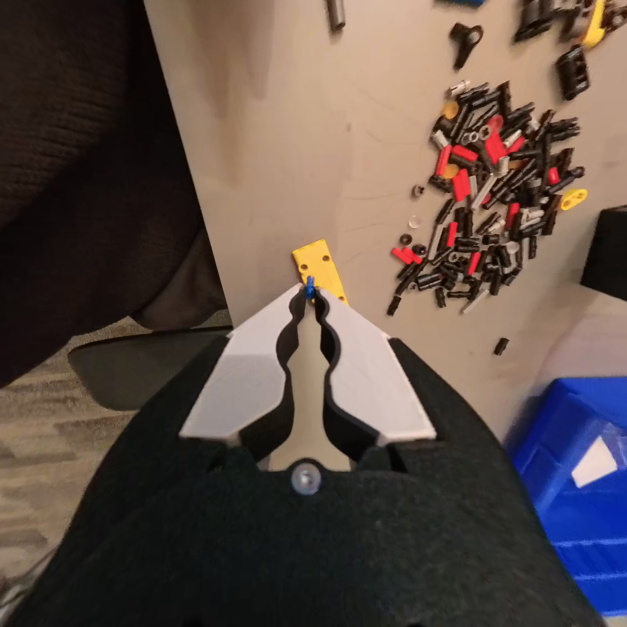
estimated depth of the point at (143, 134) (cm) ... 16.0
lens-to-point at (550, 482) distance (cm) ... 23.3
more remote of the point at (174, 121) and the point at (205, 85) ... point at (174, 121)
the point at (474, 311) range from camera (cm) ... 21.2
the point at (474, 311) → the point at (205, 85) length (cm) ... 23.3
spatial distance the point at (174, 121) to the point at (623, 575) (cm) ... 56.8
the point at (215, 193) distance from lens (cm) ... 16.3
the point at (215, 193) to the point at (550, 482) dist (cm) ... 35.9
